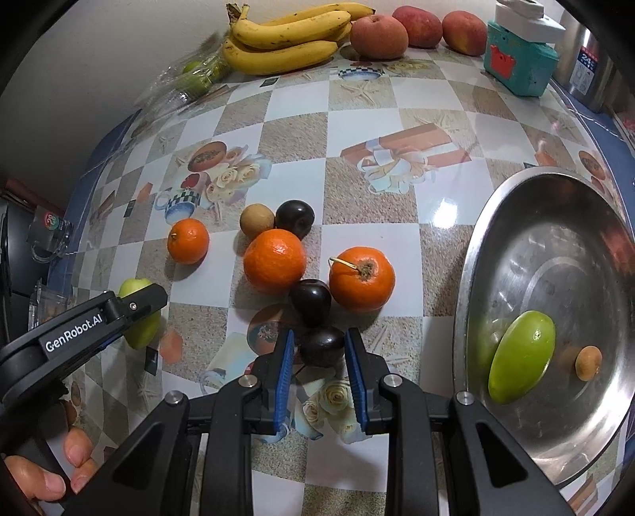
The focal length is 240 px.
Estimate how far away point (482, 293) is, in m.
0.120
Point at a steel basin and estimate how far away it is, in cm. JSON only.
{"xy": [516, 222], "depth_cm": 12.1}
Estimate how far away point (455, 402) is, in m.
0.064
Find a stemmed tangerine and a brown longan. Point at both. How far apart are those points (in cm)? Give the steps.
Stemmed tangerine: pixel (362, 284), depth ≈ 12.0 cm
Brown longan: pixel (257, 219), depth ≈ 15.6 cm
Offset across the image ≈ 7.5 cm
Depth offset = 15.6 - 12.0 = 3.6 cm
Total distance = √(offset across the image² + depth offset²) = √(7.5² + 3.6²) = 8.3 cm
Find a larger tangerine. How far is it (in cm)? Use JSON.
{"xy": [274, 260], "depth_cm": 13.2}
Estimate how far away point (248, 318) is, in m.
0.163
